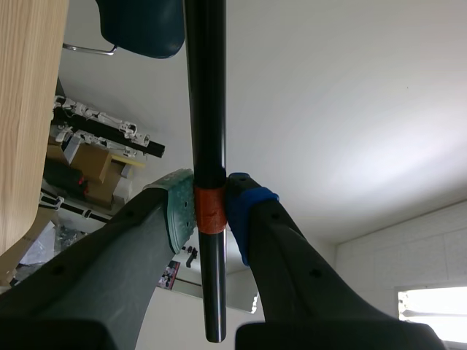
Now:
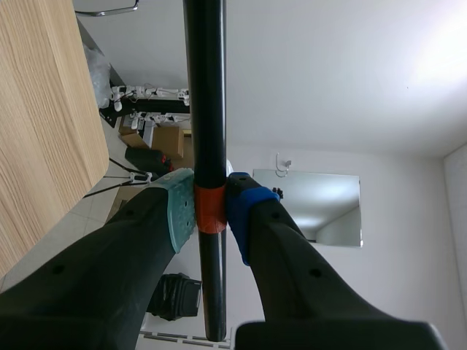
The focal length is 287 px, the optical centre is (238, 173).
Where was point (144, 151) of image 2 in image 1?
[62, 166]
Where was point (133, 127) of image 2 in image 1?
[58, 139]
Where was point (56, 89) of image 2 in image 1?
[9, 153]
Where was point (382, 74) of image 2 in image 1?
[309, 166]
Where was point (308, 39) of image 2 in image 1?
[257, 120]
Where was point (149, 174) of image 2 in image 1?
[60, 198]
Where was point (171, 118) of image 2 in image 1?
[104, 143]
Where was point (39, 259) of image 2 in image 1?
out of view
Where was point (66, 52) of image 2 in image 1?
[34, 116]
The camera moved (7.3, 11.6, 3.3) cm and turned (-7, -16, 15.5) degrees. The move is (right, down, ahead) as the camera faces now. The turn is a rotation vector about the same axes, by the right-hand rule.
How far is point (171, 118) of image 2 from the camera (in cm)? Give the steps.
Match in image 1: (104, 143)
Lens distortion: small
Corrected for the turn = (104, 143) rotated by (7, 16, -15.5) degrees = (183, 136)
Parallax in y = 136 - 118 = 18 px
Pixels from centre = 136 - 173 = -37 px
Depth = (focal length * move down - pixels from centre * move ahead) / parallax = (287 * 11.6 - (-37) * 3.3) / 18 = (3329.2 - (-122.1)) / 18 = 3451.3 / 18 = 191.7 cm
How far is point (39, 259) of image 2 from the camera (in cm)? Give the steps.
Match in image 1: out of view, so can't triangulate
Depth: about 138.5 cm
